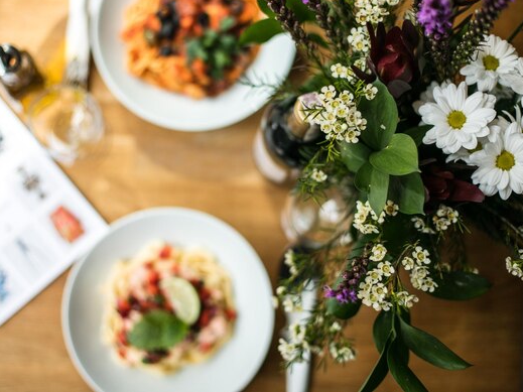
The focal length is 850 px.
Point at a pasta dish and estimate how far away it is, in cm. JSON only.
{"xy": [168, 307], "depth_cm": 100.3}
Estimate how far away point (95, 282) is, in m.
1.014
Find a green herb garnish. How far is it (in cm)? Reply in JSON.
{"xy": [215, 48], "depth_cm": 103.9}
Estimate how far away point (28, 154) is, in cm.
104.7
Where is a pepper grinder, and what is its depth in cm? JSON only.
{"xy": [15, 74], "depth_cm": 100.4}
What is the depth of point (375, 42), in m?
0.732
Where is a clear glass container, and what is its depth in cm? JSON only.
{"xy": [67, 122], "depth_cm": 108.5}
